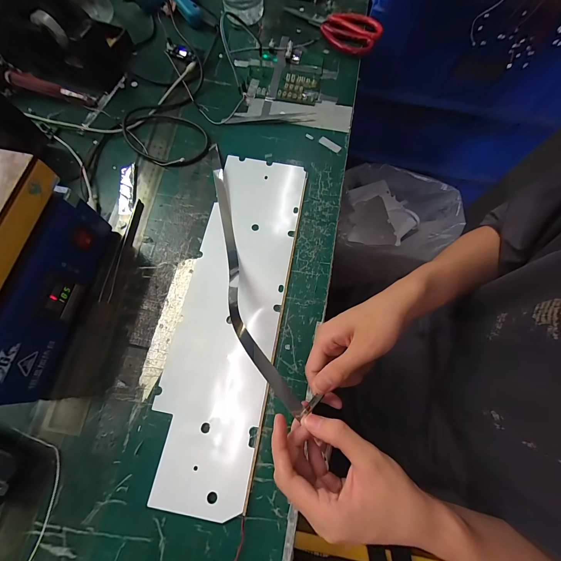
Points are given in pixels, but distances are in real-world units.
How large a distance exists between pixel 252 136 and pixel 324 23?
0.925 ft

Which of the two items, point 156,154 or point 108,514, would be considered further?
point 156,154

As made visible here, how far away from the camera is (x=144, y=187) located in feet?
1.289

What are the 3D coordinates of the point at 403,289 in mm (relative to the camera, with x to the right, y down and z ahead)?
(128, 10, 285)

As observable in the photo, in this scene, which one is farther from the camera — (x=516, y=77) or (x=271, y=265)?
(x=516, y=77)

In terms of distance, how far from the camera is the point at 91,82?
0.436 metres

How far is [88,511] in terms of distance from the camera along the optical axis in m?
0.269

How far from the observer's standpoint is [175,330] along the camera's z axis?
32.9cm

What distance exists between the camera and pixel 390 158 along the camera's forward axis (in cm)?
82.1

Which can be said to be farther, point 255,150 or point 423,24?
point 423,24

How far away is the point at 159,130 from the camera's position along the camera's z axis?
0.423m

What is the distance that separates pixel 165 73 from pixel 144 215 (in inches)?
10.52

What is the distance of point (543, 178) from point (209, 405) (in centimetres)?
48.1

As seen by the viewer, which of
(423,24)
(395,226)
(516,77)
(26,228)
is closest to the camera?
(26,228)

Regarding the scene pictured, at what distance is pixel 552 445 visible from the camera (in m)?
0.222

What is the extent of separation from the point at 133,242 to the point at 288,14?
512mm

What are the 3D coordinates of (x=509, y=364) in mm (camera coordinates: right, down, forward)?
(224, 82, 270)

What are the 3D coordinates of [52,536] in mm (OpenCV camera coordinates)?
(-216, 243, 263)

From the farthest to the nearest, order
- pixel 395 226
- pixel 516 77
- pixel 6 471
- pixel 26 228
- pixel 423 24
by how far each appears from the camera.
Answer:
pixel 395 226
pixel 516 77
pixel 423 24
pixel 6 471
pixel 26 228

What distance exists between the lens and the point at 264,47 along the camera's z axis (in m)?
0.475

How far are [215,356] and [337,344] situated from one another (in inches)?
5.47

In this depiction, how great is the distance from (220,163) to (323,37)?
12.72 inches

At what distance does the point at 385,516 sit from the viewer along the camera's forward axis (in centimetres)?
20.5
